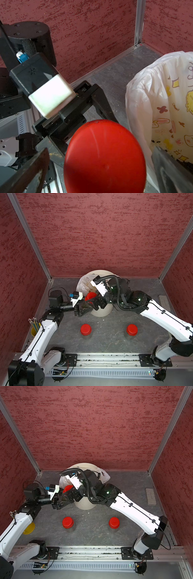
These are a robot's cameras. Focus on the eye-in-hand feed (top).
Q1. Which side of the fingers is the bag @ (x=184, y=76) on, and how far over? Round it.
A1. right by 0.18 meters

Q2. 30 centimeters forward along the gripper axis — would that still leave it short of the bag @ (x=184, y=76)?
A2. no

